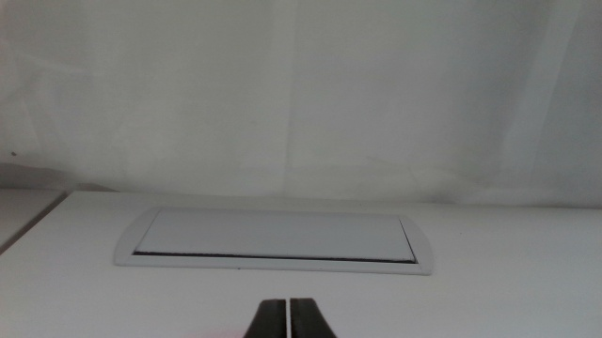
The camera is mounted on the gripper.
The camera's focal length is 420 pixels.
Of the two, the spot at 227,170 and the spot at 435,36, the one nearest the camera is the spot at 435,36.
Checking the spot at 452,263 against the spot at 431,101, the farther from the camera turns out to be the spot at 431,101.
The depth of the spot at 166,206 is 542 mm.
